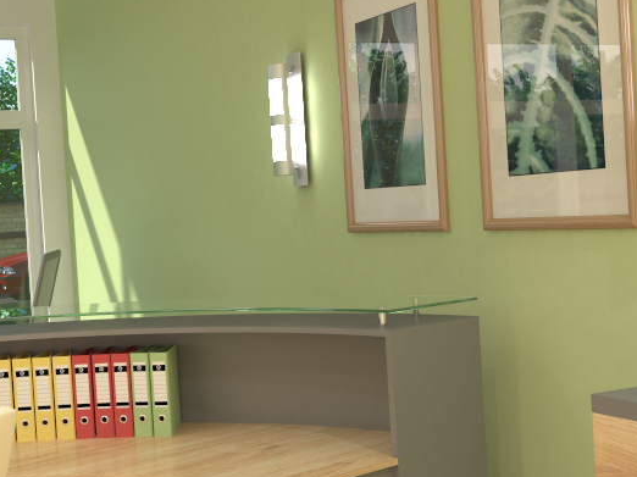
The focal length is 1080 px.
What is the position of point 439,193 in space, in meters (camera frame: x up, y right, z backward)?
(0.16, 0.42, -3.83)

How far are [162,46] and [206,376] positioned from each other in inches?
118

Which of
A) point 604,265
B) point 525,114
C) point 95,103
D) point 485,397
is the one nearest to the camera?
point 604,265

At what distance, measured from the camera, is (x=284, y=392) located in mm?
3686

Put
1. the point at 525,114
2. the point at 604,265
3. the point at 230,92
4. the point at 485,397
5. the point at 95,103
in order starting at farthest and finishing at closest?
the point at 95,103 > the point at 230,92 > the point at 485,397 > the point at 525,114 > the point at 604,265

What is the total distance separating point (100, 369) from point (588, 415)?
5.14 ft

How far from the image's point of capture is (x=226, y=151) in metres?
5.53

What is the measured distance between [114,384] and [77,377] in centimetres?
13

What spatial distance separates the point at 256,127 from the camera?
17.0 ft

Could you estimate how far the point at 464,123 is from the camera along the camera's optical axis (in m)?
3.72

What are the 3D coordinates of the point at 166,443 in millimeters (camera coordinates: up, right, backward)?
(-662, -491, -3469)

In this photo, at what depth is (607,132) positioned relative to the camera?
3122 millimetres

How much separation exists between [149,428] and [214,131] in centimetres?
240

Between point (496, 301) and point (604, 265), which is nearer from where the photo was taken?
point (604, 265)

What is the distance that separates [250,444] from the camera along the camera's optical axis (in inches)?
134

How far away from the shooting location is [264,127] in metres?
5.11

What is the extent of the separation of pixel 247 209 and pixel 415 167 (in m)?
1.53

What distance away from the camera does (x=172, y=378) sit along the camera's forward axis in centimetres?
366

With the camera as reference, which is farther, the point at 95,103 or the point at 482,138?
the point at 95,103

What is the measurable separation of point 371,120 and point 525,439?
1391 millimetres

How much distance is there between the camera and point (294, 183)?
15.7 ft

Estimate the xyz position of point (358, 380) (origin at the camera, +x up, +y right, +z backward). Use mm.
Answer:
(-462, 128, -3550)

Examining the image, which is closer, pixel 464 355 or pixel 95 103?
pixel 464 355
